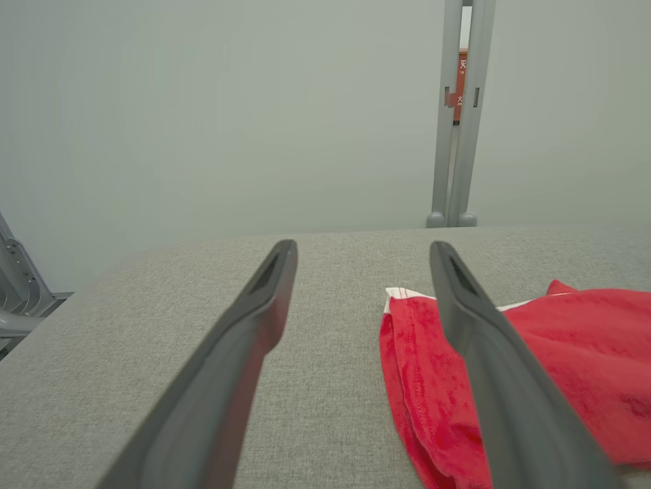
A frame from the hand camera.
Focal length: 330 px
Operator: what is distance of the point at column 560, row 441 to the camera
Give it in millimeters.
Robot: 49
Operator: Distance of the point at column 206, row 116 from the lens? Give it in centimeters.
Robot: 65.1
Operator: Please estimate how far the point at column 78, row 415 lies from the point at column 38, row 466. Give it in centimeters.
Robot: 3.4
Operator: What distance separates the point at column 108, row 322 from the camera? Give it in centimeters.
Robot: 32.2
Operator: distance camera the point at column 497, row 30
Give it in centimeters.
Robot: 53.1
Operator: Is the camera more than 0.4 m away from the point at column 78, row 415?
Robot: no
